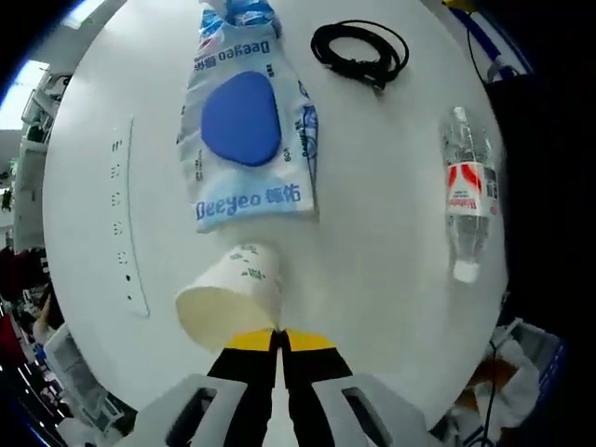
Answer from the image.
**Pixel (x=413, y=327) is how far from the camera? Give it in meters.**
Around 0.191 meters.

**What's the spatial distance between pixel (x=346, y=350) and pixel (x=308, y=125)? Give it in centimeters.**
Around 25.3 centimeters, point to point.

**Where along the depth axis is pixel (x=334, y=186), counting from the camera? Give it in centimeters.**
Roughly 17.9 centimeters.

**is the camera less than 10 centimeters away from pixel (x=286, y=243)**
no

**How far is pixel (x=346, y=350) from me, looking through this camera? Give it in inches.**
8.1 inches.

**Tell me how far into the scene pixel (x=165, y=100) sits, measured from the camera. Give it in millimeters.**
185 millimeters or so.

